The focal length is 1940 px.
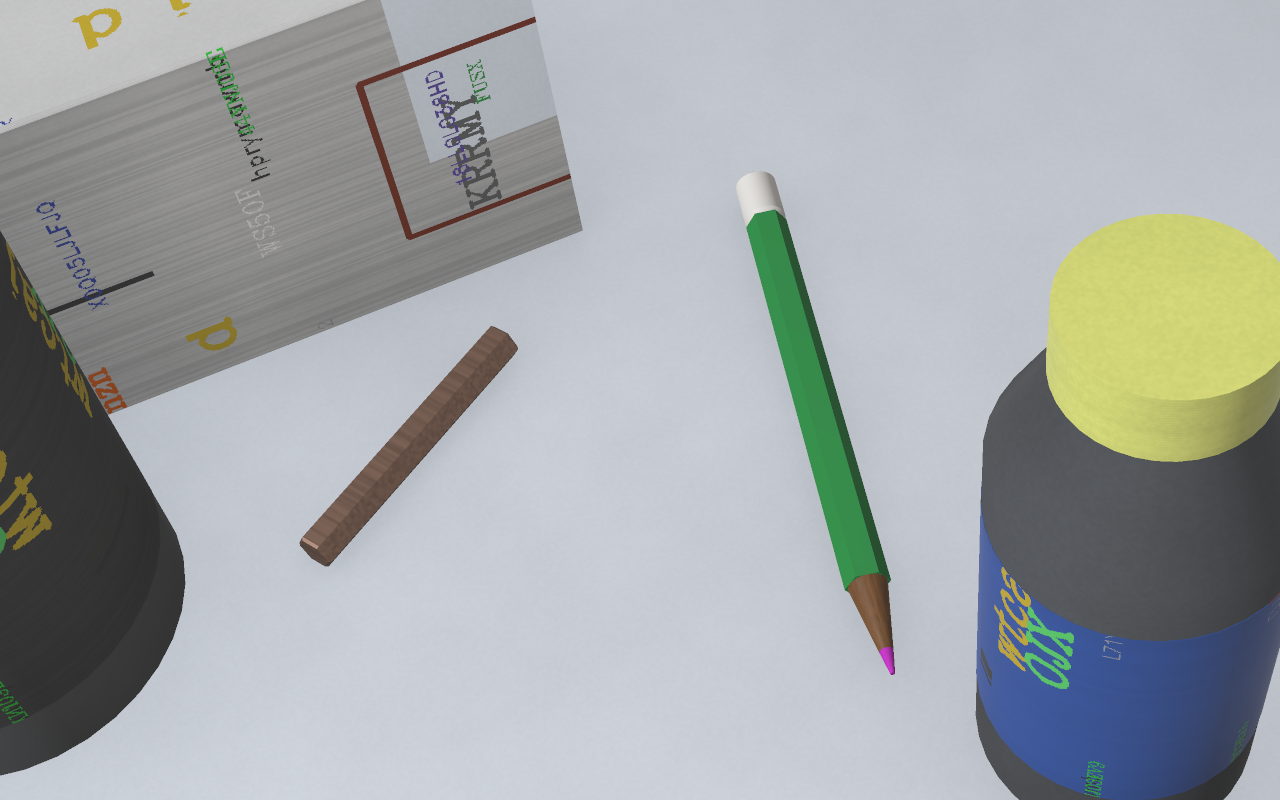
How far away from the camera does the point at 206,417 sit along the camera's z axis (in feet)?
1.29

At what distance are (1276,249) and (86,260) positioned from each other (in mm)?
230

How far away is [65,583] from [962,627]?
0.15m

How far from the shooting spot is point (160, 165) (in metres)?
0.35

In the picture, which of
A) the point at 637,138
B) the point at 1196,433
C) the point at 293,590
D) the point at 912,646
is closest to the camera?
the point at 1196,433

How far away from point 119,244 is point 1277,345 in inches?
8.56

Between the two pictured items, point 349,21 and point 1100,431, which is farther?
point 349,21

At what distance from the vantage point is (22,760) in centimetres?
34.7

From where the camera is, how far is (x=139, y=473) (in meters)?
0.36

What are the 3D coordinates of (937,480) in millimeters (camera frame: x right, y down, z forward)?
(55, 15, 362)

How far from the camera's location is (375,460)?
1.220 feet

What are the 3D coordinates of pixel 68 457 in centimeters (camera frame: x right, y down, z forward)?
(-9.4, 0.9, 31.8)

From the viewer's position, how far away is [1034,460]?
0.848ft

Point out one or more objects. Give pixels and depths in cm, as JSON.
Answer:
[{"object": "pencil", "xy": [818, 409], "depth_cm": 36.5}]

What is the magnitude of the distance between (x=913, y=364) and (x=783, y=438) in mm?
30

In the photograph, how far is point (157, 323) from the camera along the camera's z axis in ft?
1.25

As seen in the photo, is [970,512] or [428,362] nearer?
[970,512]

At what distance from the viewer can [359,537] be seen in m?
0.37
